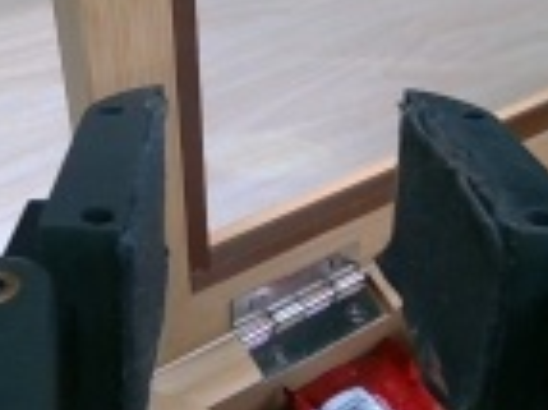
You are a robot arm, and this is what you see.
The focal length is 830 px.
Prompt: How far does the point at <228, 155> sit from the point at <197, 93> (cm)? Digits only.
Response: 2.5

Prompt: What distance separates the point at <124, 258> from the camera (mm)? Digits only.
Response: 77

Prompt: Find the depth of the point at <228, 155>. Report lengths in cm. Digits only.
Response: 17.9

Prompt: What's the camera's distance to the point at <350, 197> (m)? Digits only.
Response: 0.205

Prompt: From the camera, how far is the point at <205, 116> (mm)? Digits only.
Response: 170

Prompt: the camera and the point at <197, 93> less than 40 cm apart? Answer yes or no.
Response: Yes.

